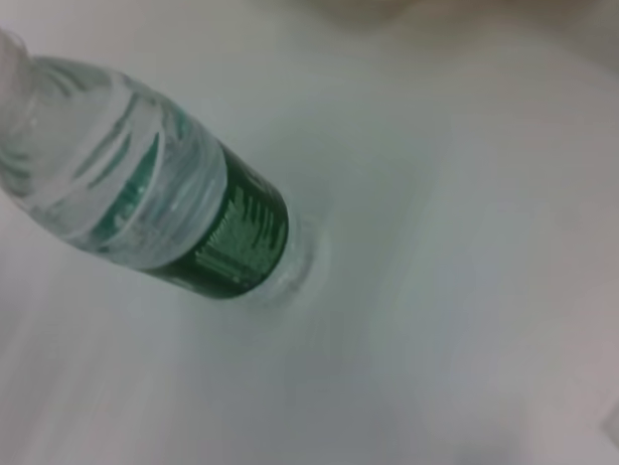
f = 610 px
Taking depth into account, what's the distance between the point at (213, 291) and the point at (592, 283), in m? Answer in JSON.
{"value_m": 0.147}

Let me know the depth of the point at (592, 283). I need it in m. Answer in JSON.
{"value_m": 0.231}

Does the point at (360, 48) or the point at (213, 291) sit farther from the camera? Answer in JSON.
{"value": "point at (360, 48)"}

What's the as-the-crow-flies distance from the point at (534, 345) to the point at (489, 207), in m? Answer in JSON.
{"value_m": 0.059}

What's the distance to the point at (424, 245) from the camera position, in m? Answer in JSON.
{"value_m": 0.263}

